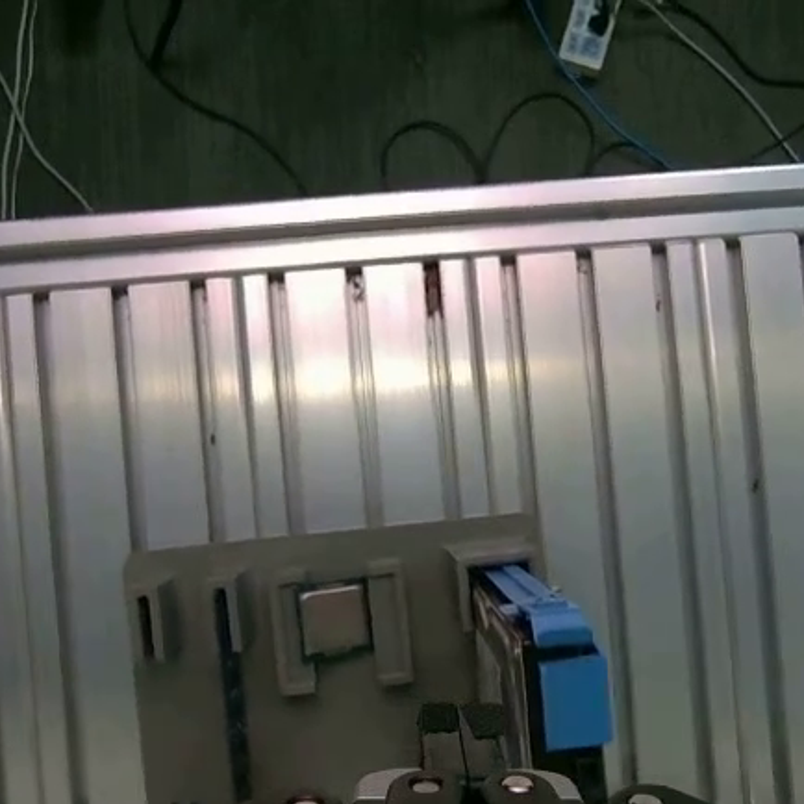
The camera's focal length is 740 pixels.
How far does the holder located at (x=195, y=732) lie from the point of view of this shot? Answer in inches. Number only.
14.2

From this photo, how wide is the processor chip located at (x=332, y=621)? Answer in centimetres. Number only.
3.1

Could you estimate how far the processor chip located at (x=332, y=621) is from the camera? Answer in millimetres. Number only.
355

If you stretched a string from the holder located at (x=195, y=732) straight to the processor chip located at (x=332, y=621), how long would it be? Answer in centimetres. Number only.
8.9

